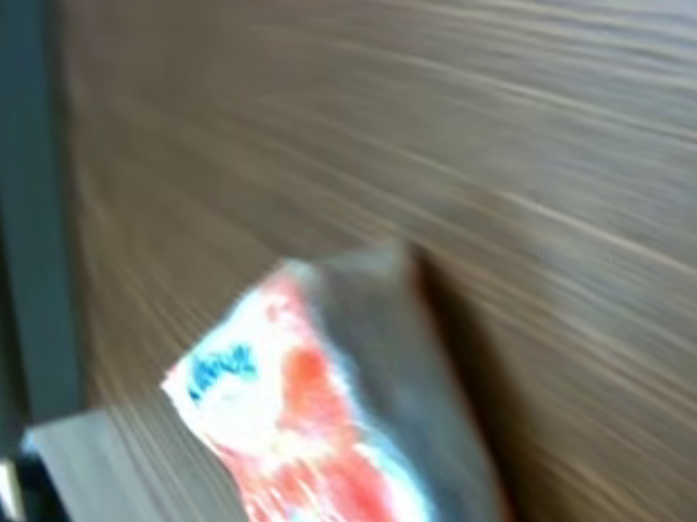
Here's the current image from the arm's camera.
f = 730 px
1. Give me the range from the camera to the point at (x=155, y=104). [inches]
8.6 inches
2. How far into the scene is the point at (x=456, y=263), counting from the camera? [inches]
4.7 inches
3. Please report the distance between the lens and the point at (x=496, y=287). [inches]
4.4 inches
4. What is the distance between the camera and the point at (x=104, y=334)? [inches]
12.7 inches
